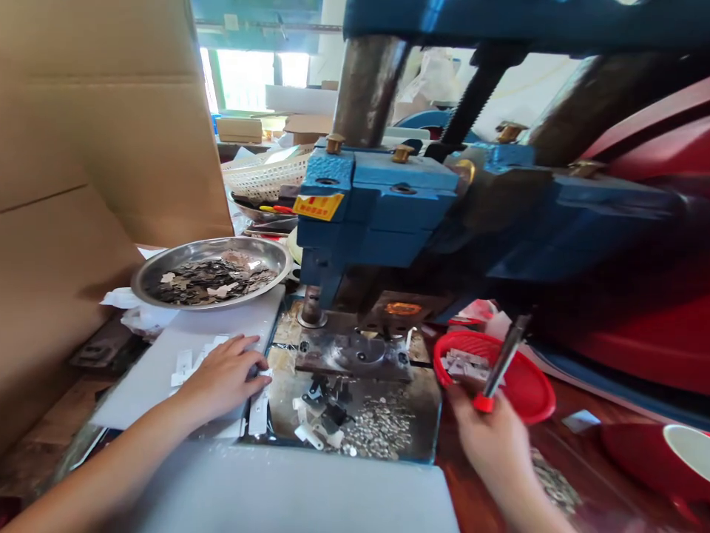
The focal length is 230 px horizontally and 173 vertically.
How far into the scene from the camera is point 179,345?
33.3cm

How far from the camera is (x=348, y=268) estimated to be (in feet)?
0.727

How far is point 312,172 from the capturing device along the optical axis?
4.73 inches

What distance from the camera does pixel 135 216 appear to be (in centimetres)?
54.6

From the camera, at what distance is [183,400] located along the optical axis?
223 millimetres

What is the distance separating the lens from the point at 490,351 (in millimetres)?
551

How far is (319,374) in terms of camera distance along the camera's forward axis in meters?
0.364

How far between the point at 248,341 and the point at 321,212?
1.106 ft

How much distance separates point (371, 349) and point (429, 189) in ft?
1.029

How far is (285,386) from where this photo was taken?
13.10 inches

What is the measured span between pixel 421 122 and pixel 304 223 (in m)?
0.913

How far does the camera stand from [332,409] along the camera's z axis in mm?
326

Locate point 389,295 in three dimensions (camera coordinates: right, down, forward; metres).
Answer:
(0.028, 0.034, 0.213)

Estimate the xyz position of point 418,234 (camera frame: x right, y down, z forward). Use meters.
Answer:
(0.034, -0.025, 0.142)

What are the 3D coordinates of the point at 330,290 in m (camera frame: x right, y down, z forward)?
(-0.028, 0.034, 0.251)

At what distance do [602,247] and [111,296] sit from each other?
1.727 feet
